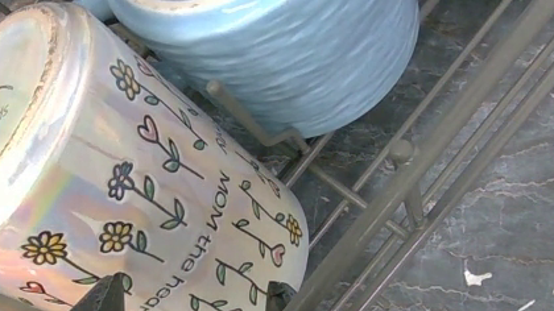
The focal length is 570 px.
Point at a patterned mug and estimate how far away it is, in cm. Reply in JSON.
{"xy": [78, 181], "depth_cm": 15.0}
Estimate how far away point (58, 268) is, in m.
0.160
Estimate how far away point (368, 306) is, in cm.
26.1
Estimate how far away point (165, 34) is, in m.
0.186
